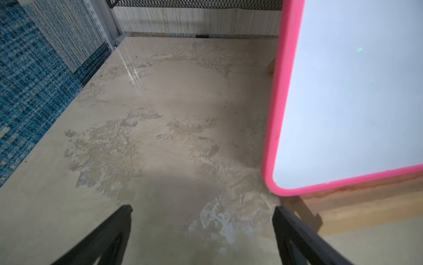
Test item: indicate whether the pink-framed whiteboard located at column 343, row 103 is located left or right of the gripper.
right

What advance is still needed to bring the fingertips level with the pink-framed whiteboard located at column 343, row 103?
0.015 m

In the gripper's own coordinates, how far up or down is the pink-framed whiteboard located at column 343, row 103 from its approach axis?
up: 0.063 m

